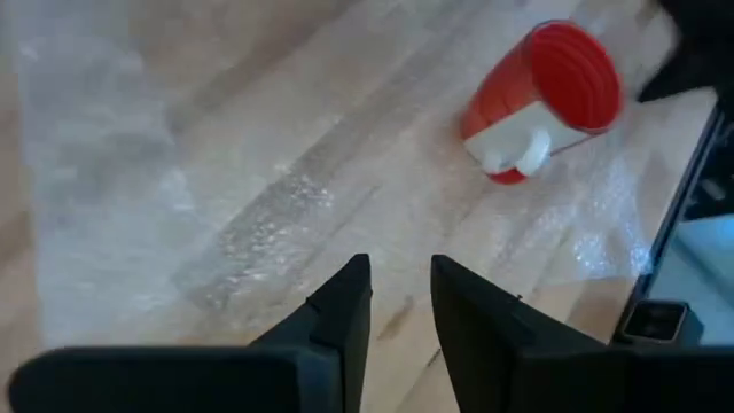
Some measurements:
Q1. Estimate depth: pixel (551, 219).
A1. 35.4 cm.

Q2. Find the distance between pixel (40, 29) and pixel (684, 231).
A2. 62.0 cm.

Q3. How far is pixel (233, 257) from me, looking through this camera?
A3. 25.4 cm.

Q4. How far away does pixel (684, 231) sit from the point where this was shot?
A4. 41.8 cm.

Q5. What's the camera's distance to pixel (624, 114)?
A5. 42.6 cm.

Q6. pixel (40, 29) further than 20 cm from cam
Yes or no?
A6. Yes.

